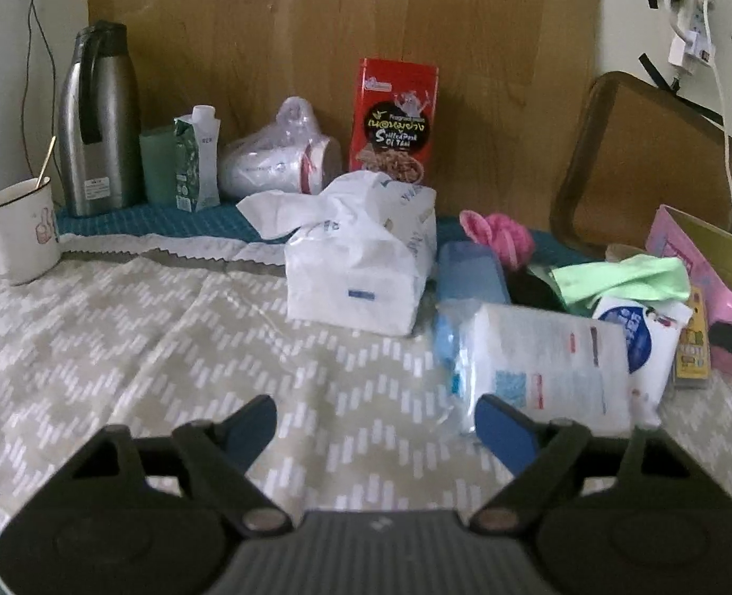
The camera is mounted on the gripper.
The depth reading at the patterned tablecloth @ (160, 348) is 21.6 cm.
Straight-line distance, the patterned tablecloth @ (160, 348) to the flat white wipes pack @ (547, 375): 21.6 cm.
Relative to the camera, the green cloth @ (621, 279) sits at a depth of 23.4 cm.
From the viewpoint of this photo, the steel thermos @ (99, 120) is 37.5 cm away.
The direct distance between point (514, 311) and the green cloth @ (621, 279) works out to 12.2 cm.
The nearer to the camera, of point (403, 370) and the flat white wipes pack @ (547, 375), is the flat white wipes pack @ (547, 375).
